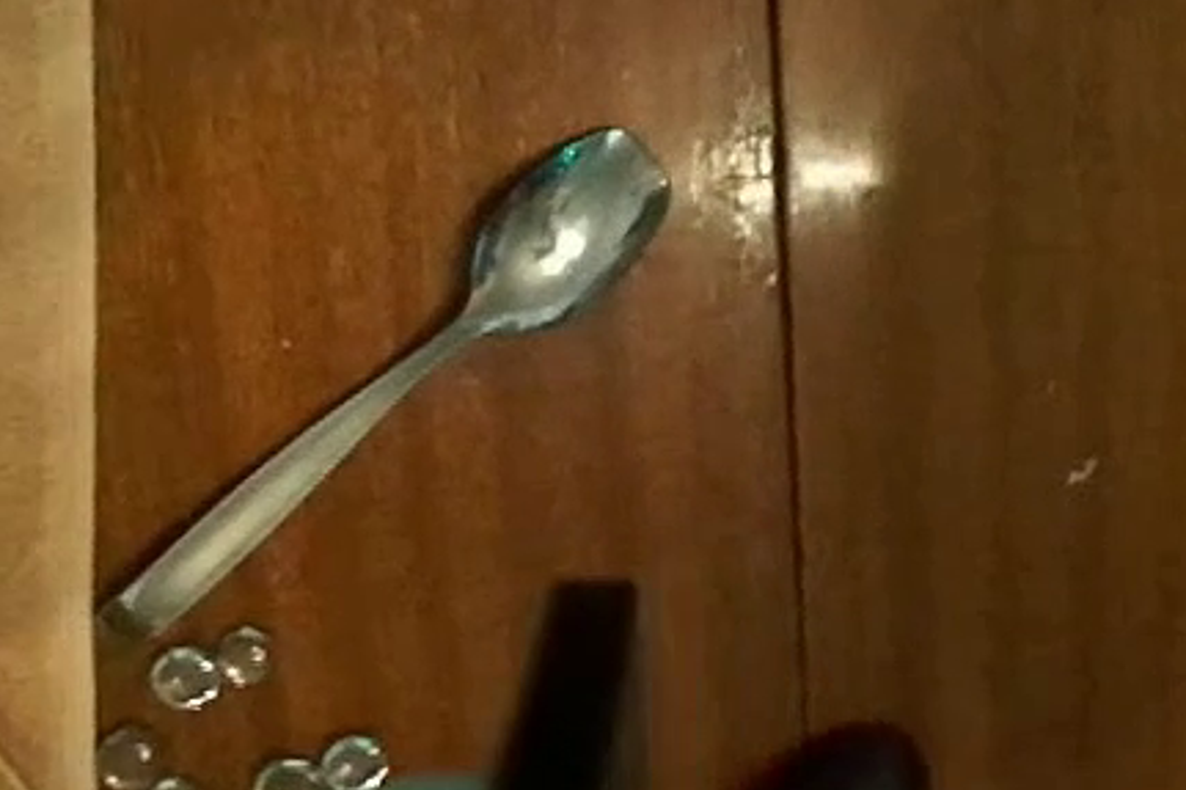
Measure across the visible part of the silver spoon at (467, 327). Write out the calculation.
Actual size ≈ 19.2 cm
Opposite edges: (169, 626), (644, 151)
Size in the image = √((644 - 169)² + (626 - 151)²) = 672 px
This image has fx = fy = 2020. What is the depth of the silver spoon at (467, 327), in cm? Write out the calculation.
Distance from the camera = focal length · actual size / size in the image = 2020 · 19.2 / 672 = 57.7 cm
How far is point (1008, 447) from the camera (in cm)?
61.0
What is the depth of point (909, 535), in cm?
61.3
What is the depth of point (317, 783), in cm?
60.1
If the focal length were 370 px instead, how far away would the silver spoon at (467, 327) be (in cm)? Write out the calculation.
Distance from the camera = focal length · actual size / size in the image = 370 · 19.2 / 672 = 10.6 cm
